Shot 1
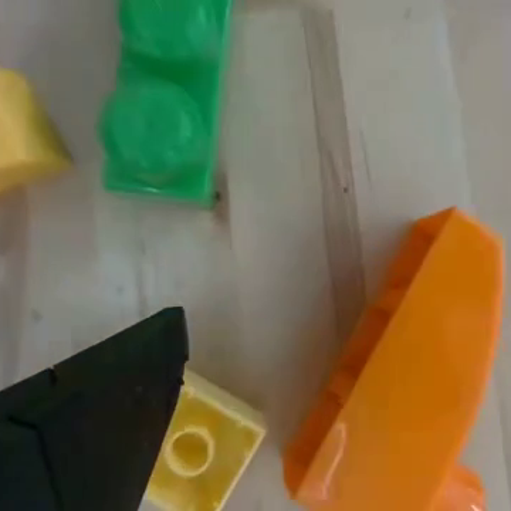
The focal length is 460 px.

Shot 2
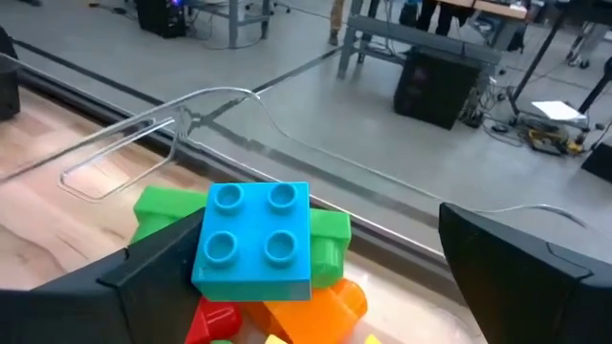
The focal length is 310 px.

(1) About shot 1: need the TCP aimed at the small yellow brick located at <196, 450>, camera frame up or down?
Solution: Down.
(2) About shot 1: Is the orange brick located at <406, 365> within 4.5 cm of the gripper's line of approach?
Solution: Yes.
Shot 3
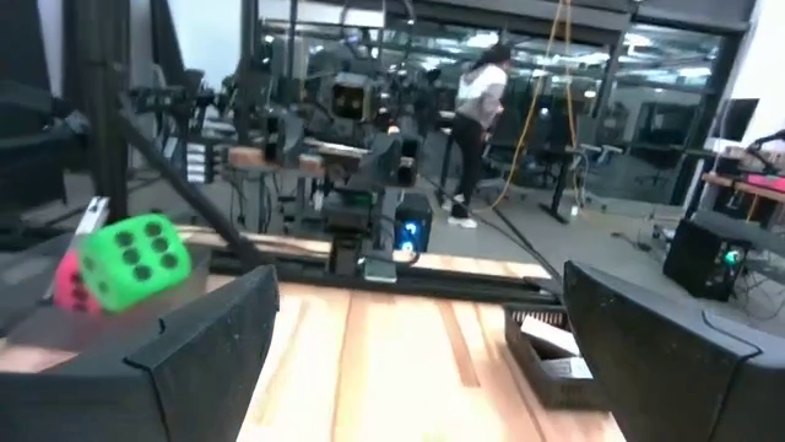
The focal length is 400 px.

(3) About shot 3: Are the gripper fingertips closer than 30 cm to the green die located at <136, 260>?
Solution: No.
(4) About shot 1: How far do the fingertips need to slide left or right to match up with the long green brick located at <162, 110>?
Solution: 5.4 cm to the left.
